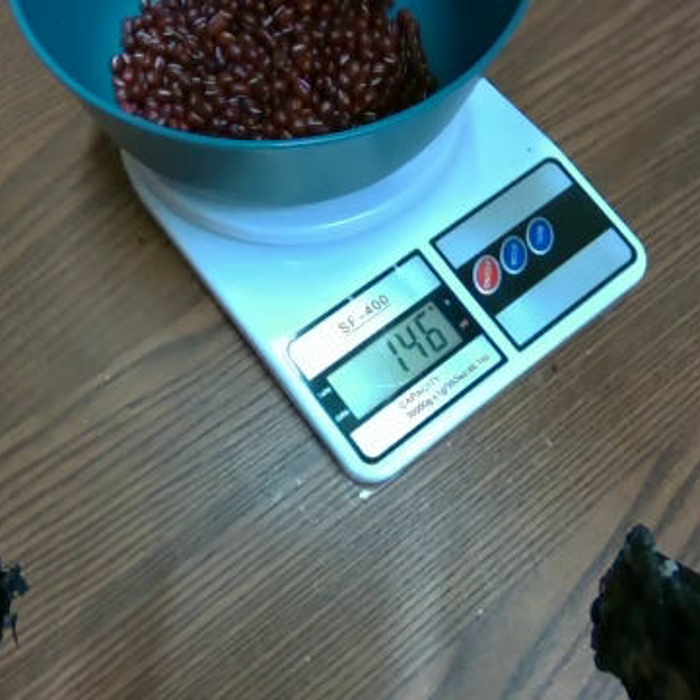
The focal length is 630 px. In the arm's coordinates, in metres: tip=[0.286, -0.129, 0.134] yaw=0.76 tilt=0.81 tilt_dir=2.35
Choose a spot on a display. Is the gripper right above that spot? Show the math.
Display: pixel (419, 341)
Going straight down, the gripper lands at: (318, 582)
Error right in the picture: about 0.037 m
Error up in the picture: about 0.087 m
Picture right, in the arm's axes = (cos(yaw), sin(yaw)) = (cos(0.76), sin(0.76)) = (0.725, 0.689)
Picture up, in the arm's axes = (-sin(yaw), cos(yaw)) = (-0.689, 0.725)
Move = error right * picture right + error up * picture up = 0.037 * (0.725, 0.689) + 0.087 * (-0.689, 0.725) = (-0.033, 0.089) m
New position = tip + move = (0.286, -0.129) + (-0.033, 0.089) = (0.253, -0.040) m
Length of the move = sqrt((-0.033)^2 + 0.089^2) = 0.095 m
Lined up (within 0.02 m)? 0.095 >= 0.02, so no
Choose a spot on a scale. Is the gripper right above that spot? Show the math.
Scale: pixel (450, 269)
Going straight down, the gripper lands at: (318, 582)
Error right in the picture: about 0.051 m
Error up in the picture: about 0.116 m
Picture right, in the arm's axes = (cos(yaw), sin(yaw)) = (cos(0.76), sin(0.76)) = (0.725, 0.689)
Picture up, in the arm's axes = (-sin(yaw), cos(yaw)) = (-0.689, 0.725)
Move = error right * picture right + error up * picture up = 0.051 * (0.725, 0.689) + 0.116 * (-0.689, 0.725) = (-0.043, 0.119) m
New position = tip + move = (0.286, -0.129) + (-0.043, 0.119) = (0.243, -0.010) m
Length of the move = sqrt((-0.043)^2 + 0.119^2) = 0.127 m
Lined up (within 0.02 m)? 0.127 >= 0.02, so no
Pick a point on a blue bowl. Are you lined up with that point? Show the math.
Blue bowl: pixel (302, 172)
Going straight down, the gripper lands at: (318, 582)
Error right in the picture: about -0.005 m
Error up in the picture: about 0.114 m
Picture right, in the arm's axes = (cos(yaw), sin(yaw)) = (cos(0.76), sin(0.76)) = (0.725, 0.689)
Picture up, in the arm's axes = (-sin(yaw), cos(yaw)) = (-0.689, 0.725)
Move = error right * picture right + error up * picture up = -0.005 * (0.725, 0.689) + 0.114 * (-0.689, 0.725) = (-0.082, 0.079) m
New position = tip + move = (0.286, -0.129) + (-0.082, 0.079) = (0.204, -0.050) m
Length of the move = sqrt((-0.082)^2 + 0.079^2) = 0.114 m
Lined up (within 0.02 m)? 0.114 >= 0.02, so no
